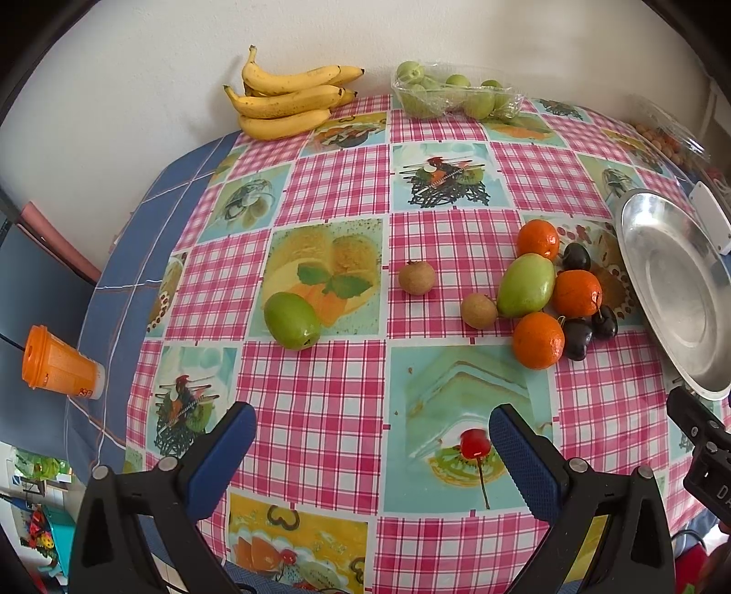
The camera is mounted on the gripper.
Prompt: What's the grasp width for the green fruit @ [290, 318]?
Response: 3.6 cm.

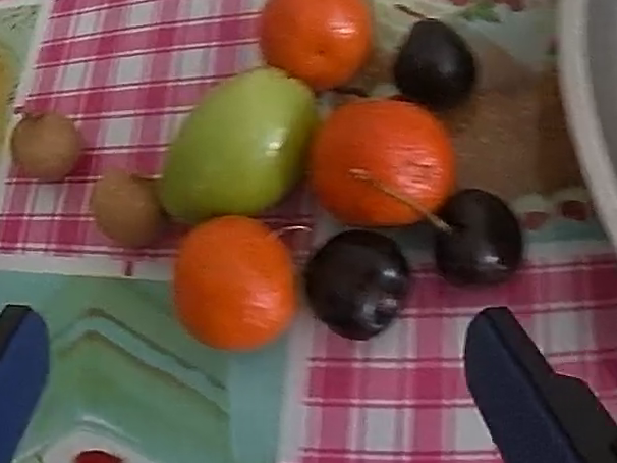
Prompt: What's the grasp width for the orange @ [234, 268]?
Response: 3.3 cm.

